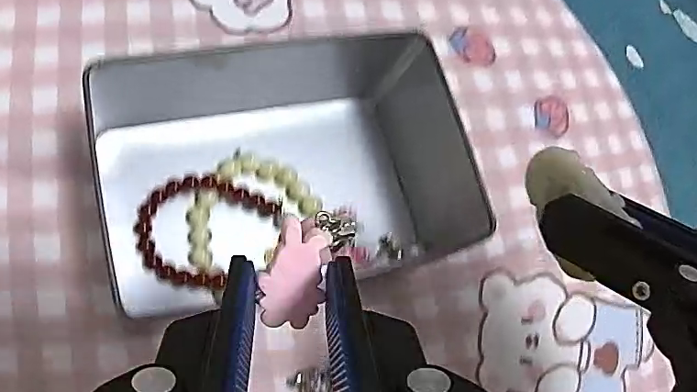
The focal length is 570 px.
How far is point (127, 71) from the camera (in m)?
0.202
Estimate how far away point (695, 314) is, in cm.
9.9
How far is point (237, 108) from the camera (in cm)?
26.6
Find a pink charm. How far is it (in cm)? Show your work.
Location: (290, 289)
Edges: (276, 327), (316, 228)
Size in pixels = sqrt((316 - 276)^2 + (327 - 228)^2) = 107 px
True size ≈ 2.4 cm
Distance from the camera = focal length * true size / size in pixels = 570 * 2.4 / 107 = 12.8 cm
